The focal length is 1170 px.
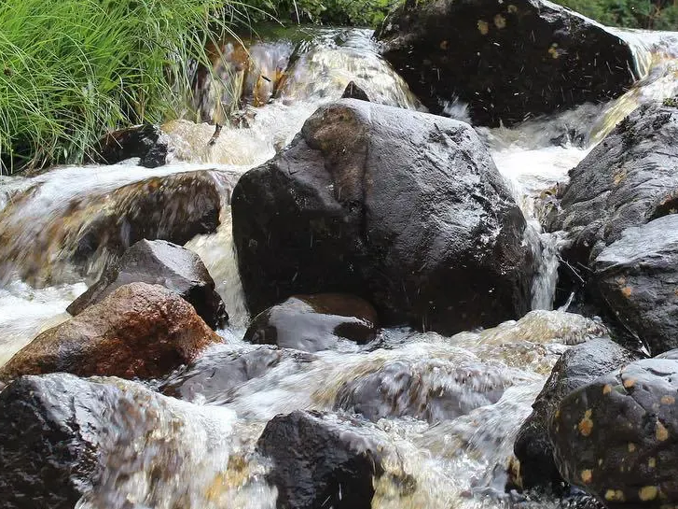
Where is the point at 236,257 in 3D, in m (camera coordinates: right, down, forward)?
(-0.47, 0.01, 5.47)

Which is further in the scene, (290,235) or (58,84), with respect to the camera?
(58,84)

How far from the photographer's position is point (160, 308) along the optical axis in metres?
4.52

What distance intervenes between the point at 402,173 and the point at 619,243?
3.57 feet

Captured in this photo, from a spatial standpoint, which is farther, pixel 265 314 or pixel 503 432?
pixel 265 314

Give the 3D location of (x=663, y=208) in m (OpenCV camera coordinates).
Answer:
(1.46, -0.20, 5.18)

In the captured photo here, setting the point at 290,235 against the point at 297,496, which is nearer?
the point at 297,496

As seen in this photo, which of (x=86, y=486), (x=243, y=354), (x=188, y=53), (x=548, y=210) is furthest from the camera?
(x=188, y=53)

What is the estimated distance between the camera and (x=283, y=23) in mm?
8708

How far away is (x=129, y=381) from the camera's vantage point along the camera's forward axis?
3798 mm

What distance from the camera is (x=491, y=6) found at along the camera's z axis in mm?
8024

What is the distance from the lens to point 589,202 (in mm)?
5807

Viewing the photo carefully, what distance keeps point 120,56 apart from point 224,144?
798mm

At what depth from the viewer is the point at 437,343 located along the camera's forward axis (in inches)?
191

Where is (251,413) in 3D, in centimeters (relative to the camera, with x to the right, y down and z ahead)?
(-29, 54, 408)

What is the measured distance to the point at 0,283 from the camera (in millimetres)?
5996

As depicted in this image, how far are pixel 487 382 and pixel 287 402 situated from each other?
70 centimetres

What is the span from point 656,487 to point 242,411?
5.24 ft

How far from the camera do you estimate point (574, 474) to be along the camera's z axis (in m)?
3.16

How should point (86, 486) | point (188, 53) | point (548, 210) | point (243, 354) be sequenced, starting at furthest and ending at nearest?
1. point (188, 53)
2. point (548, 210)
3. point (243, 354)
4. point (86, 486)

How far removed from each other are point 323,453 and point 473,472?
52 cm

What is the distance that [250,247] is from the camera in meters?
5.31

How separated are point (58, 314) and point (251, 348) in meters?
1.25
